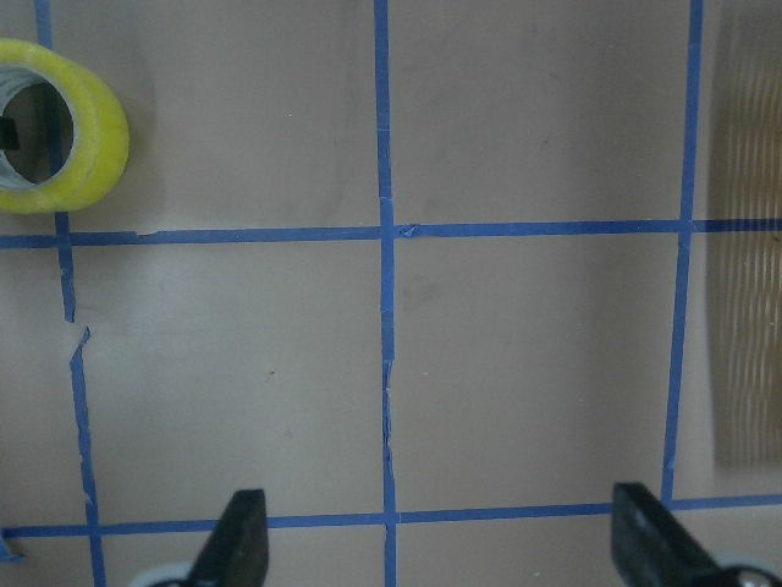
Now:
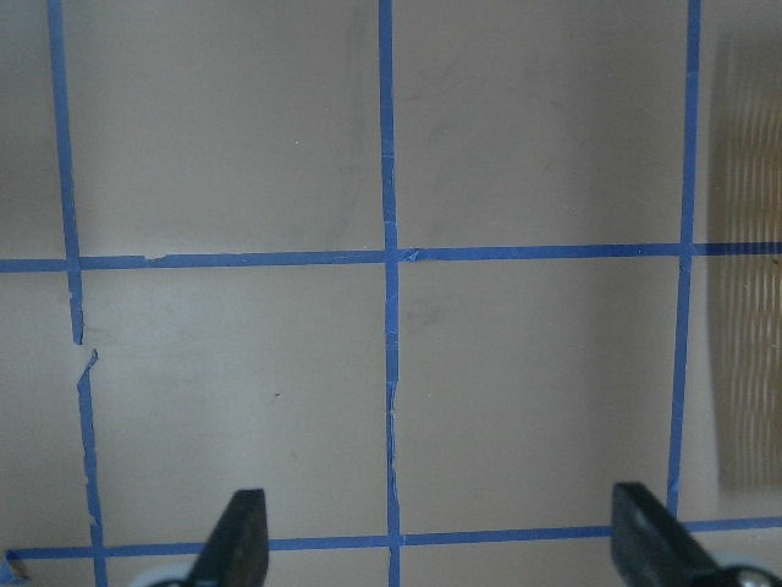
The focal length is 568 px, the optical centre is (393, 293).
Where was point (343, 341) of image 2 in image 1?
[339, 319]
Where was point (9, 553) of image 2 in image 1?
[5, 531]
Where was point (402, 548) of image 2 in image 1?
[398, 526]
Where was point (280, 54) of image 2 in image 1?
[272, 24]
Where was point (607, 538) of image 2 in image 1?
[603, 515]
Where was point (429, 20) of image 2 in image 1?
out of view
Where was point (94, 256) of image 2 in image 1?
[85, 232]
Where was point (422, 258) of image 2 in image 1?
[418, 235]
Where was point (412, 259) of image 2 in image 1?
[408, 236]
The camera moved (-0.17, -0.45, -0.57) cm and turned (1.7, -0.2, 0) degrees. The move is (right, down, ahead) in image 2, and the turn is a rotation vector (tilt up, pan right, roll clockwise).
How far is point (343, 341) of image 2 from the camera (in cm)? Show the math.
Same point in image 1: (339, 319)
Lens distortion: small
Without the rotation = (339, 319) rotated by (-1.7, 0.2, 0) degrees = (341, 336)
Parallax in y = 336 - 341 = -5 px, too small to triangulate
Depth by eye ≈ 45.4 cm
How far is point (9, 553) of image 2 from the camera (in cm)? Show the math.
Same point in image 1: (5, 531)
Lens distortion: small
Without the rotation = (5, 531) rotated by (-1.7, 0.2, 0) degrees = (3, 550)
Parallax in x = 3 - 9 = -6 px, too small to triangulate
Depth by eye ≈ 46.4 cm
